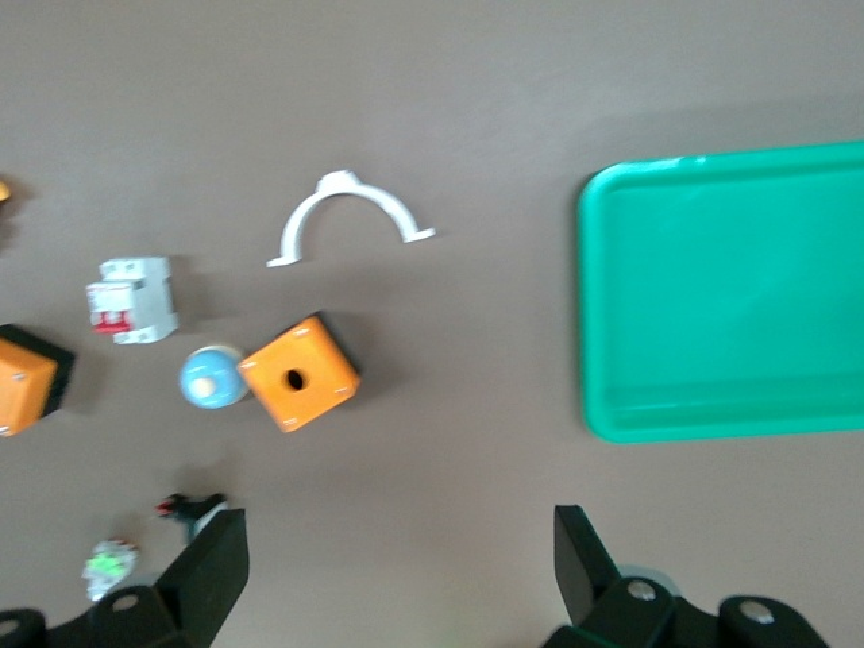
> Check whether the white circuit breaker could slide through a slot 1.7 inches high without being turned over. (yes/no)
no
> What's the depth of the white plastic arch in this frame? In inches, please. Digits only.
18.5
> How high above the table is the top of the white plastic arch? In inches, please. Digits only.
0.6
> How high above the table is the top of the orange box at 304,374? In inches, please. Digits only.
2.5
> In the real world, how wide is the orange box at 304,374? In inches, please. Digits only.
3.3
